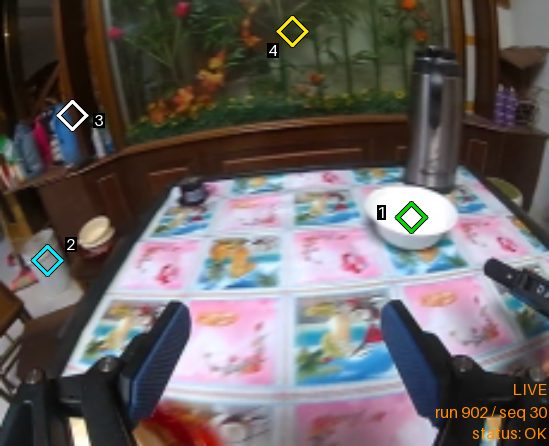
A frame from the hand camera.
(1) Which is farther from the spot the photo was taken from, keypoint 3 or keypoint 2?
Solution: Keypoint 2.
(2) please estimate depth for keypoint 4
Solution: 111.9cm.
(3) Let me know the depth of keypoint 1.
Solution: 47.2cm.
